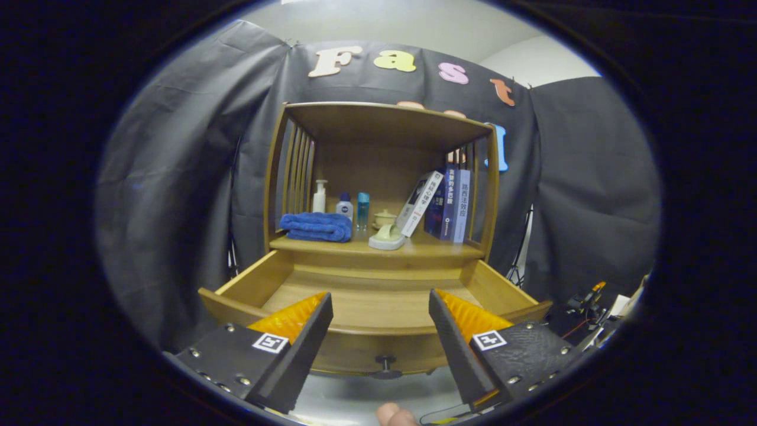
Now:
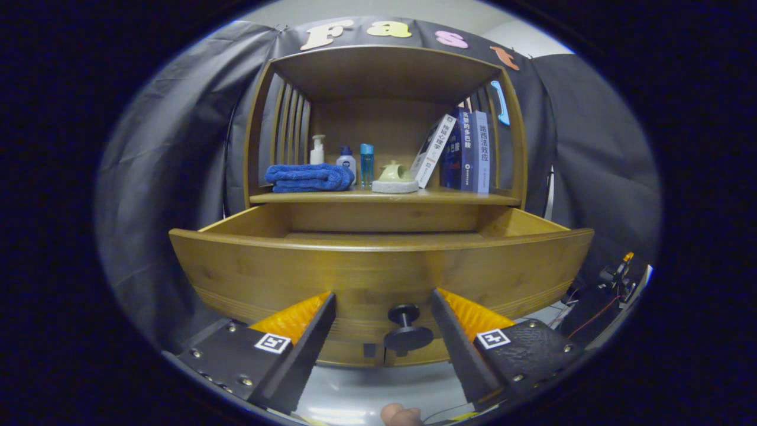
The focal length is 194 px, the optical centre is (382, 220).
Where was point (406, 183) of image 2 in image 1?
[395, 242]
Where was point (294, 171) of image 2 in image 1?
[306, 223]
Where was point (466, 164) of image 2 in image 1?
[446, 218]
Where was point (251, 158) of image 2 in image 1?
[269, 209]
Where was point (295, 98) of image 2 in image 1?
[304, 140]
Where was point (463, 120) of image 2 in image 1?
[449, 178]
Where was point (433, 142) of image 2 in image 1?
[420, 197]
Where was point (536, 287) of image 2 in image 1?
hidden
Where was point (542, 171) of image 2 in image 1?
[521, 212]
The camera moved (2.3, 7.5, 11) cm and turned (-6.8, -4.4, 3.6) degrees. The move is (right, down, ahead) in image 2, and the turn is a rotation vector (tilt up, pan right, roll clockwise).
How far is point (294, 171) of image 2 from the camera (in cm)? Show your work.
Match in image 1: (306, 223)
Lens distortion: too large to triangulate
Depth ~ 34.3 cm
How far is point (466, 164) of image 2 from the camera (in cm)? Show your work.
Match in image 1: (446, 218)
Lens distortion: too large to triangulate
Depth ~ 45.9 cm
